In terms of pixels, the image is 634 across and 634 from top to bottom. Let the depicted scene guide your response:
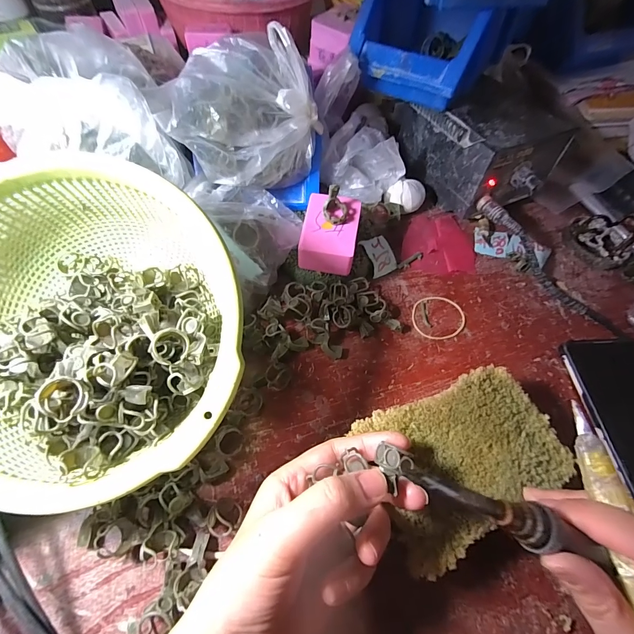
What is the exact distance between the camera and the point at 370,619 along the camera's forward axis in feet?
0.699

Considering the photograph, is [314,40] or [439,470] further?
[314,40]

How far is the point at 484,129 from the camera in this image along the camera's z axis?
0.329 metres

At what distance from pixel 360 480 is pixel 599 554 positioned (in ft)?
0.442

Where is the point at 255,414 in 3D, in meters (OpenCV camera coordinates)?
(-0.049, 0.078, 0.270)

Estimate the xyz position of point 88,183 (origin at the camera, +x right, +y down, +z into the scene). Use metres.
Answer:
(-0.145, -0.084, 0.212)

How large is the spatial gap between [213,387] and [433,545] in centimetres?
16.6

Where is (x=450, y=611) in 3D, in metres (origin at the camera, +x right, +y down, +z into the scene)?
(0.086, 0.190, 0.217)

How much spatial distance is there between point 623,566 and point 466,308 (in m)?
0.211

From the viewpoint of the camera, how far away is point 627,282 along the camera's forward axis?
0.352 meters

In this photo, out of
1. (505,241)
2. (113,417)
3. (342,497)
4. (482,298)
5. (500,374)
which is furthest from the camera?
(505,241)

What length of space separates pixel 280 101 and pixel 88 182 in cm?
16.6

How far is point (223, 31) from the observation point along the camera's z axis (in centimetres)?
42.4

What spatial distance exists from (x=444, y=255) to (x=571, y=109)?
0.968ft

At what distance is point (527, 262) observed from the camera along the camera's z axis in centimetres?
34.2

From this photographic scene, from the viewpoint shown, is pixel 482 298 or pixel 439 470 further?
pixel 482 298

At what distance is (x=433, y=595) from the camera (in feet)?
0.719

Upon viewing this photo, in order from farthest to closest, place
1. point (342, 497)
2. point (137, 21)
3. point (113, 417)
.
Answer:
point (137, 21) → point (113, 417) → point (342, 497)

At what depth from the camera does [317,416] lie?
0.272m

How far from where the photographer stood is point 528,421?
24.0 cm

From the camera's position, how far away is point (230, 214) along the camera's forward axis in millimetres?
283

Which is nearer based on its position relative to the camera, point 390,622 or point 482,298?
point 390,622

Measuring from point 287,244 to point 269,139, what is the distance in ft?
0.297
